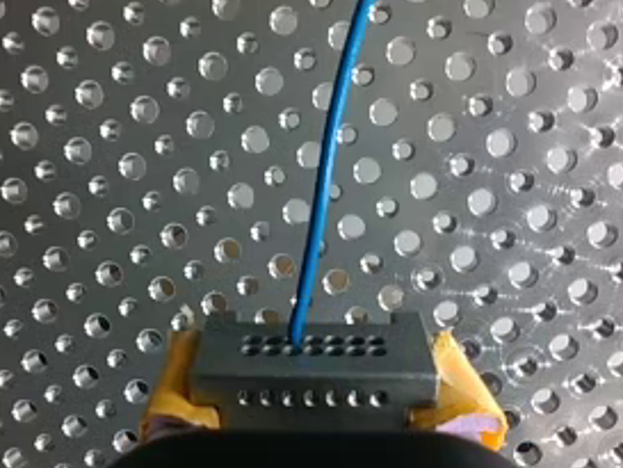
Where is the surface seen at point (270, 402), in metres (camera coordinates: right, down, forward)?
(-0.007, 0.028, 0.115)

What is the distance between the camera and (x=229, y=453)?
7.8 centimetres

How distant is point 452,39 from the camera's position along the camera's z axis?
0.228 m

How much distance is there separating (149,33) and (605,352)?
0.190 metres

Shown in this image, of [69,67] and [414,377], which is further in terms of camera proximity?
[69,67]

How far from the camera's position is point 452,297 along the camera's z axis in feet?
0.779

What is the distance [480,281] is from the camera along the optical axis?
236mm

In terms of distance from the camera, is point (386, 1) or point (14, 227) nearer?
point (386, 1)

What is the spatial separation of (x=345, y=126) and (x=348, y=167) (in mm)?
14

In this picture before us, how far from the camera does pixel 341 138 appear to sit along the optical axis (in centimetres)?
23.4

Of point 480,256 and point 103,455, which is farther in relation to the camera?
point 103,455

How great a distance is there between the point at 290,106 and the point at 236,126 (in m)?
0.020

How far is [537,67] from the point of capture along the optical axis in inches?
8.91

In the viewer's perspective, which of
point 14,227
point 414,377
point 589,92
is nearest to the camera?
point 414,377

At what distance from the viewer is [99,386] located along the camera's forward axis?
0.253 m

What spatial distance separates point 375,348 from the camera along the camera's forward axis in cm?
11.9

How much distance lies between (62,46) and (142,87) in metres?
0.031

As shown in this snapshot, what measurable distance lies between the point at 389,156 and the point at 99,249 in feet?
0.356

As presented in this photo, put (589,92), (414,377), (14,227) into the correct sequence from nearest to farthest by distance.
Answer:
(414,377) < (589,92) < (14,227)

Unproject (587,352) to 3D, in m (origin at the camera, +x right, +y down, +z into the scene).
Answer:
(0.094, 0.041, 0.236)

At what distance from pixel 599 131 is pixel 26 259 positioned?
20.3 cm

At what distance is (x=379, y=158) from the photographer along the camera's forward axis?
9.23 inches

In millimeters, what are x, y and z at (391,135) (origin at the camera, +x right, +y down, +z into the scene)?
(27, -33, 233)
